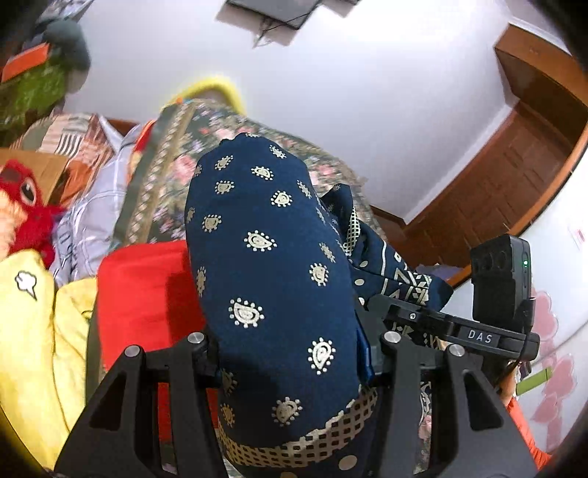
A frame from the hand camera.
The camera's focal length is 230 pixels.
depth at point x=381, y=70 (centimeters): 102.2
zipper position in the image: Not in frame.
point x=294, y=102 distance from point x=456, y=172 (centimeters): 170.1
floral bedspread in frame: Y.
